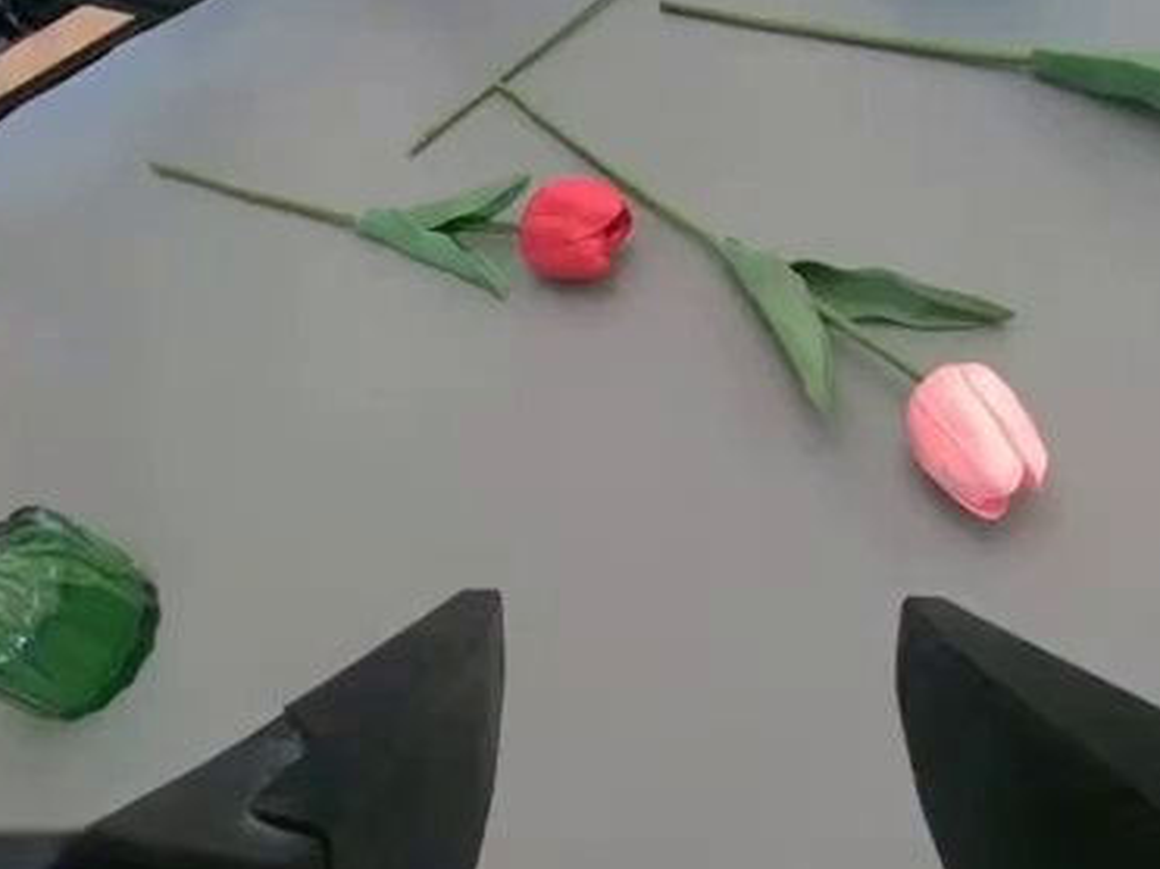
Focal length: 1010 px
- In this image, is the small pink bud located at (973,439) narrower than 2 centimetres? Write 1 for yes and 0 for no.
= 0
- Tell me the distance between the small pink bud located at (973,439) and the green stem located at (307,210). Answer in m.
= 0.343
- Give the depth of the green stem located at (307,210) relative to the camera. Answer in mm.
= 490
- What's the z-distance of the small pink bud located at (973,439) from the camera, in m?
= 0.285
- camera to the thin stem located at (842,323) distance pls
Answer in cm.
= 34.2
